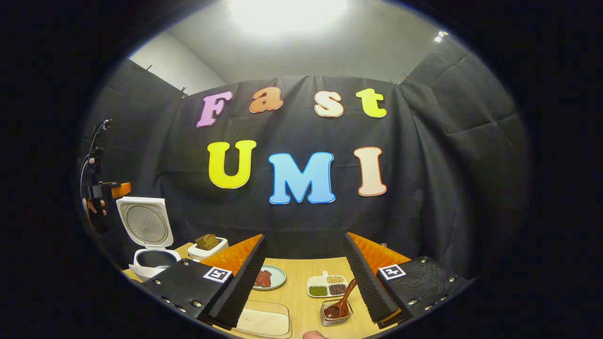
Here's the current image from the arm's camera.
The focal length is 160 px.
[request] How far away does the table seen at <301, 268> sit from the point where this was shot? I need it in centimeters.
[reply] 55.6 centimeters
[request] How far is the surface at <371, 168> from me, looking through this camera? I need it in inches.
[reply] 31.0 inches
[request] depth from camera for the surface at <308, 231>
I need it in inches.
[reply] 28.9 inches
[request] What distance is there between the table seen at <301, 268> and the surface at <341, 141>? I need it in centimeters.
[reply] 77.0 centimeters
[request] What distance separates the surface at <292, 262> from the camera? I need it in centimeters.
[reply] 61.5 centimeters
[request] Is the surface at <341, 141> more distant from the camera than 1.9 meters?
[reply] no
